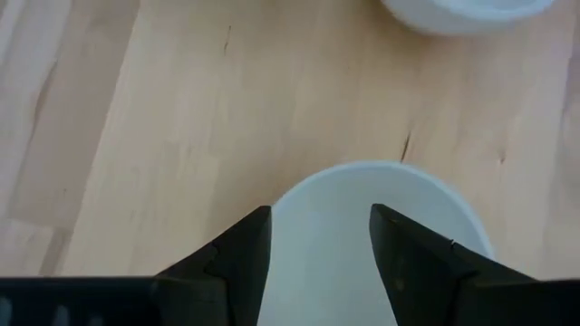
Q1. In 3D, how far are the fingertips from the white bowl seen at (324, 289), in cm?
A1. 14.5 cm

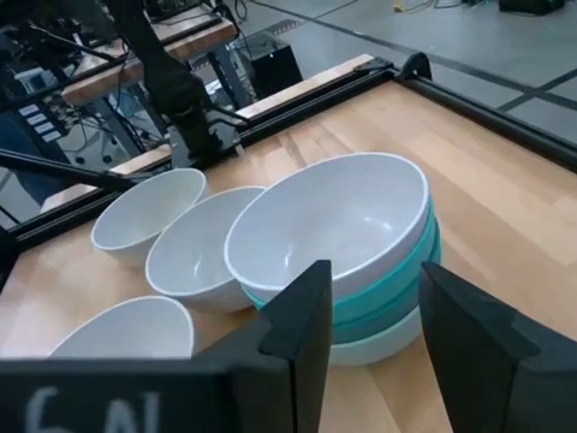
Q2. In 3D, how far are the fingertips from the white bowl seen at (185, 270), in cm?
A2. 35.5 cm

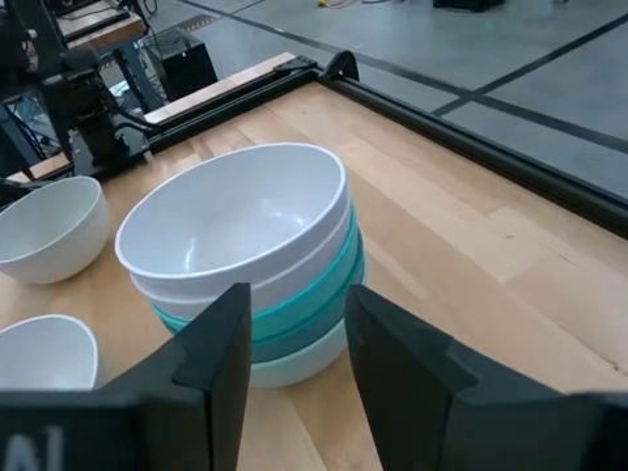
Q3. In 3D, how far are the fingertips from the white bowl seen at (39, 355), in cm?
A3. 32.7 cm

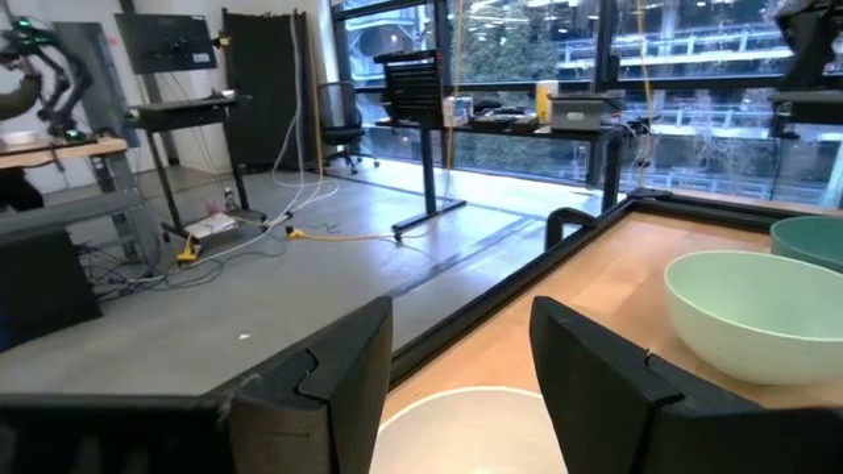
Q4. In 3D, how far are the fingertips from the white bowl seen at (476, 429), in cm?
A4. 18.9 cm

